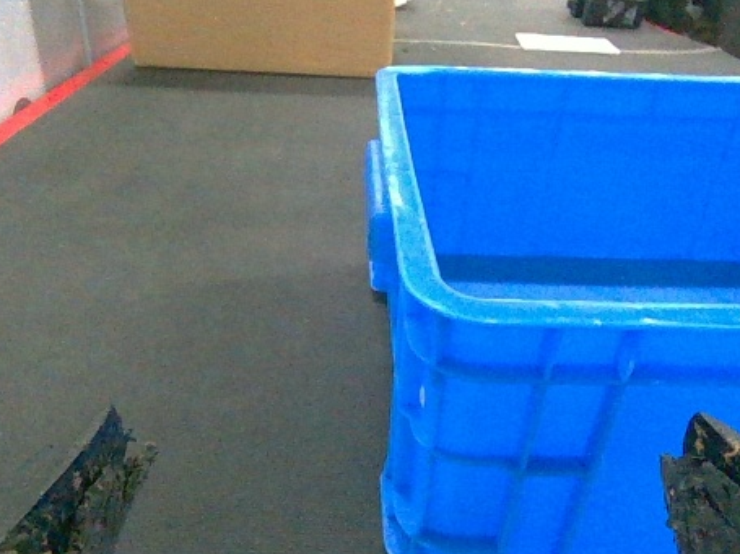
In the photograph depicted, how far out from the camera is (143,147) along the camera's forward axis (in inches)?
32.51

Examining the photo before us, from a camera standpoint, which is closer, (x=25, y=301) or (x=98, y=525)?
(x=98, y=525)

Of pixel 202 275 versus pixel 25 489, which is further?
pixel 202 275

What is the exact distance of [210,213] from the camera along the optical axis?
2.190 feet

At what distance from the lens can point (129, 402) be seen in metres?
0.420

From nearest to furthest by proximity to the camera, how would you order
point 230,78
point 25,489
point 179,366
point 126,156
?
1. point 25,489
2. point 179,366
3. point 126,156
4. point 230,78

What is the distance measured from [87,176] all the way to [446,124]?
1.474 ft

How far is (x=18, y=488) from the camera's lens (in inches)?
3.09

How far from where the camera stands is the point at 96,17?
1.197 m

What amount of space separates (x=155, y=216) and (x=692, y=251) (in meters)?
0.502

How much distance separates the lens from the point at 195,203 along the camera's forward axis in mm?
687

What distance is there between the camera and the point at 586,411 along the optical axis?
25.1 centimetres

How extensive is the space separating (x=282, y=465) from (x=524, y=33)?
1.434 meters

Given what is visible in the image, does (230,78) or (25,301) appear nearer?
(25,301)

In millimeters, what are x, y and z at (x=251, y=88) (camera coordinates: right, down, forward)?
(-188, -299, 1041)

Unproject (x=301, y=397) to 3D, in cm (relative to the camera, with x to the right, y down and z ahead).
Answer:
(-4.5, 7.9, 42.9)

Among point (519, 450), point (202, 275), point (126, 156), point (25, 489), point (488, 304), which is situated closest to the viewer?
point (25, 489)

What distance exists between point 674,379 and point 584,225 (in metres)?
0.334

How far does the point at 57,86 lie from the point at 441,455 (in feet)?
3.374

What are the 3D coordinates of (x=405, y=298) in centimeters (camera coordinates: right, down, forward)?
(1.3, 0.8, 24.2)

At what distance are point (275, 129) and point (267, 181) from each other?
0.567ft

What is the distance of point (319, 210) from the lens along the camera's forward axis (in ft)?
2.223

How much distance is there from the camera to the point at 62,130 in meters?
0.861
